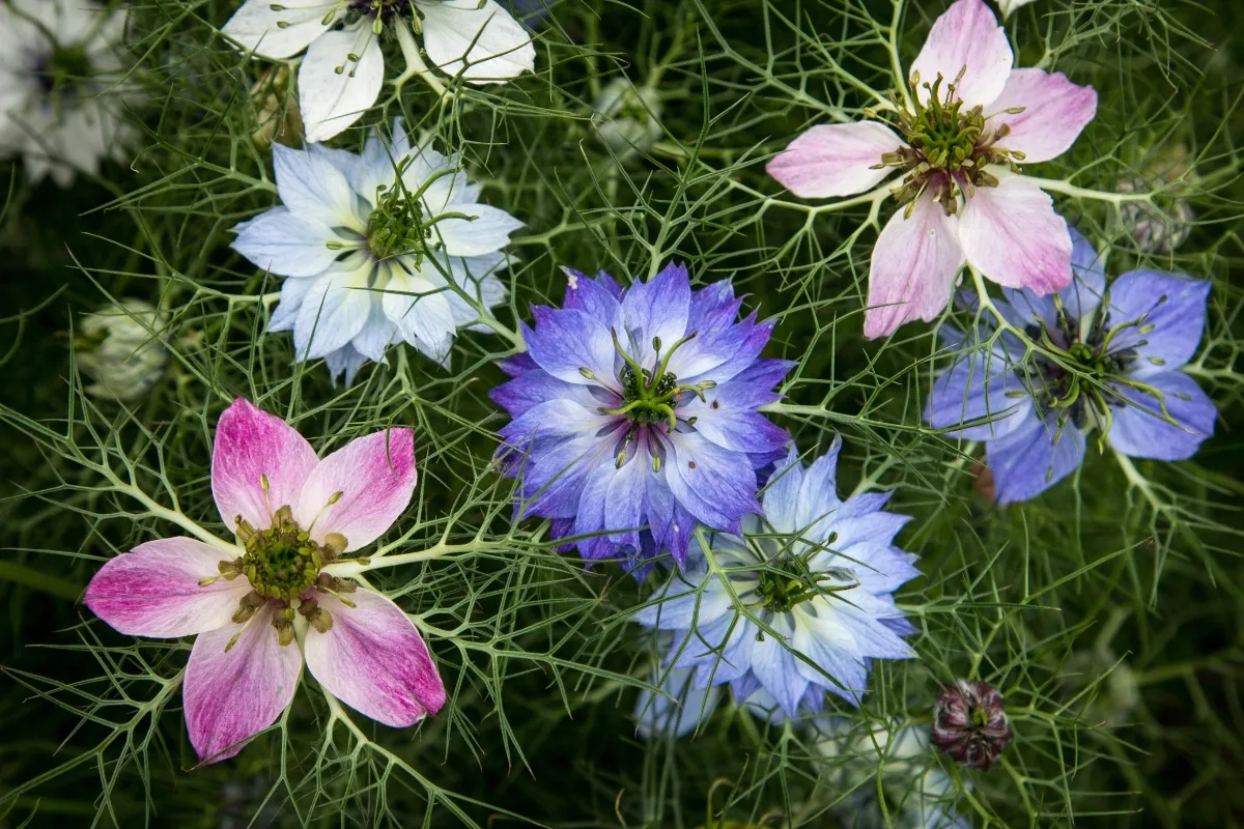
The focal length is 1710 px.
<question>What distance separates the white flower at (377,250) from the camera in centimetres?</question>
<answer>24.6cm</answer>
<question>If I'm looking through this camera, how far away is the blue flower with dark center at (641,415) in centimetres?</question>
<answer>22.8cm</answer>
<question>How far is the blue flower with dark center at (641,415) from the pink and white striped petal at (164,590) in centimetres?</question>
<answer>6.8cm</answer>
